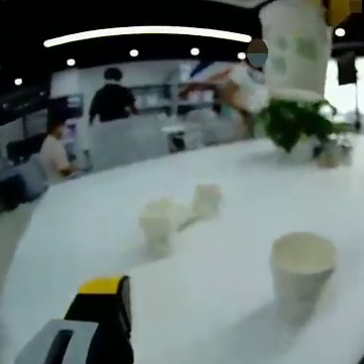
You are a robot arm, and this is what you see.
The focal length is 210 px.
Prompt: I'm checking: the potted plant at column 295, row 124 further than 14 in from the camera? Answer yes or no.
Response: yes

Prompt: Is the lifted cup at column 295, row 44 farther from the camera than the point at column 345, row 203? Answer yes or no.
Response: no

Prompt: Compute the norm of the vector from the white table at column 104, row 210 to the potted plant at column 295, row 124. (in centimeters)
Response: 73.2

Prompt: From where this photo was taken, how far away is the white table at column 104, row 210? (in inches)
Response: 24.5

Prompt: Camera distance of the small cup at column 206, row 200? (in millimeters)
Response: 455

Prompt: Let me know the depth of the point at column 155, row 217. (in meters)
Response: 0.348

